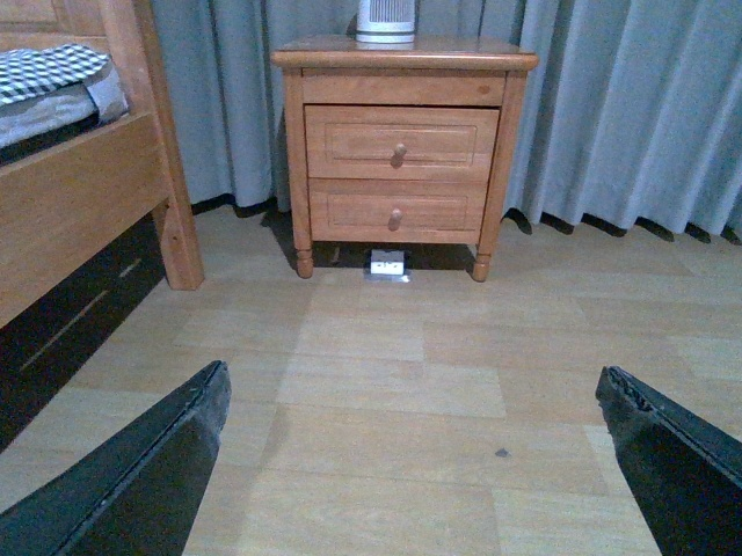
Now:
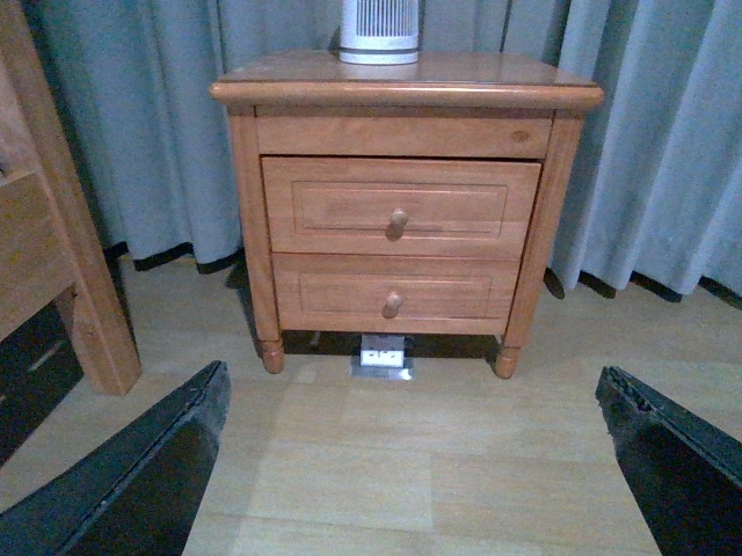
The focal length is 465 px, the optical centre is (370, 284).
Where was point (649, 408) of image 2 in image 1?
on the gripper
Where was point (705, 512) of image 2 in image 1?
on the gripper
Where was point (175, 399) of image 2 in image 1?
on the gripper
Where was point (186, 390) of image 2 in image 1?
on the gripper
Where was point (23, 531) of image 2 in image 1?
on the gripper
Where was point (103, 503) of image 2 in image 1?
on the gripper
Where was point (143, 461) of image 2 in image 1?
on the gripper
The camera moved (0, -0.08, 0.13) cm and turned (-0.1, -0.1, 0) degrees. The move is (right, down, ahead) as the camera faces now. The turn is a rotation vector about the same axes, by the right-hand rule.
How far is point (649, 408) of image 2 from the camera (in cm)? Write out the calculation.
Match in image 1: it moves with the camera, so can't triangulate
Depth ≈ 8.5 cm
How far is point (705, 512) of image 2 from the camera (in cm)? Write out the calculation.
Match in image 1: it moves with the camera, so can't triangulate
Depth ≈ 7.3 cm
